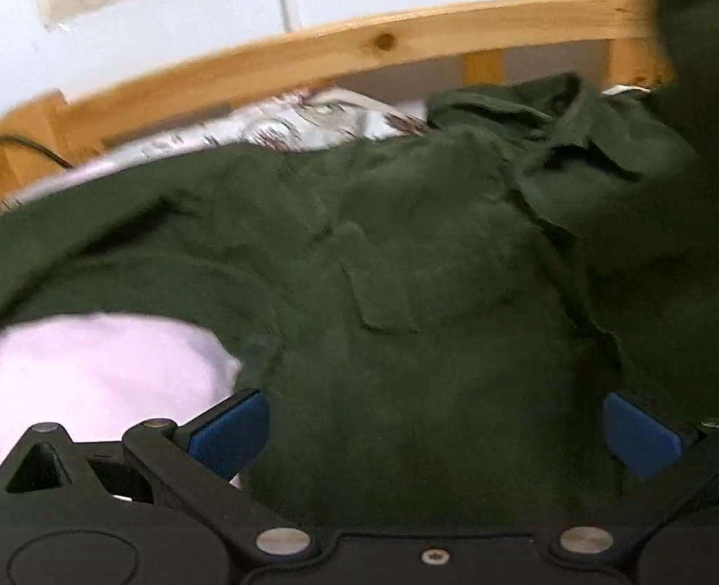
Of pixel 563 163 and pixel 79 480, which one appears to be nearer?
pixel 79 480

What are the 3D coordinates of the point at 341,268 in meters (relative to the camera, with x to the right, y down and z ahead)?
(-0.014, -0.018, 0.393)

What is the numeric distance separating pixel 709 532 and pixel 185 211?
0.353 m

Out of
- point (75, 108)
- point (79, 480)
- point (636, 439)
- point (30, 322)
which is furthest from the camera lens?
point (75, 108)

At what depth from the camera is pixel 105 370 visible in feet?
0.937

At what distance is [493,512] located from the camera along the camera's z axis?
25.8cm

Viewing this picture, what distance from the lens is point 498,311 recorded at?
373 millimetres

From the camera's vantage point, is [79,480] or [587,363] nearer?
[79,480]

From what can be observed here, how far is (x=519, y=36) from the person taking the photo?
508 mm

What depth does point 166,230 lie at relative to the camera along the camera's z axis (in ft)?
1.116

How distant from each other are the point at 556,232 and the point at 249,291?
0.808ft

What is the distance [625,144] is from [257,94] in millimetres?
391

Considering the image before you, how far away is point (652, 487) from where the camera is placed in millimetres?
68

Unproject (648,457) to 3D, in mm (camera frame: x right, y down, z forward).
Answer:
(66, 40, 102)

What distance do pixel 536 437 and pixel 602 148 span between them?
0.966 ft

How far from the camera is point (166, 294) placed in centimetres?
32.3

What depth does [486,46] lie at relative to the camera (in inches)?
20.22

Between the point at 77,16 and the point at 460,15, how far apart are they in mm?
467

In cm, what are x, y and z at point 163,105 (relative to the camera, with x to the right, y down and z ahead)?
(-22.6, -20.3, 52.0)

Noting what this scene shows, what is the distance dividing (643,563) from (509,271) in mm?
357

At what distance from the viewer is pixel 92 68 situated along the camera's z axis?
540 millimetres

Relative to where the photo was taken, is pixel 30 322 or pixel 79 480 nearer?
pixel 79 480

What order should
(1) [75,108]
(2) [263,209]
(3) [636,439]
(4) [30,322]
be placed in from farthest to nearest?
(1) [75,108] > (2) [263,209] > (4) [30,322] > (3) [636,439]
